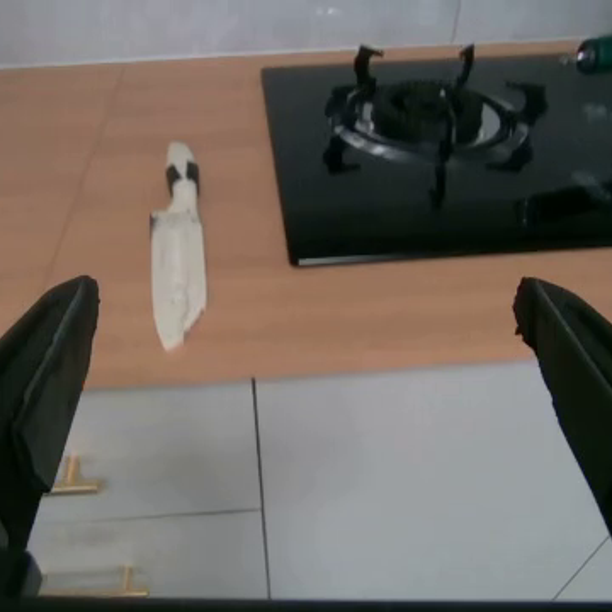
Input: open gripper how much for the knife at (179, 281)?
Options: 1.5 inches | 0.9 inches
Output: 1.5 inches
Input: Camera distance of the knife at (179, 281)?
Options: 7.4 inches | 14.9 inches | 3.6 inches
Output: 14.9 inches
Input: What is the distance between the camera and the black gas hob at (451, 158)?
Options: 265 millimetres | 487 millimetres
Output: 487 millimetres
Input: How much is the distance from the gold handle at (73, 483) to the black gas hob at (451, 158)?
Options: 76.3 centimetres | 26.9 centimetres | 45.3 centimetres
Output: 45.3 centimetres
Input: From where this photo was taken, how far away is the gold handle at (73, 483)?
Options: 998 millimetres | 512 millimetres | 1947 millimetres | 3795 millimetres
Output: 512 millimetres
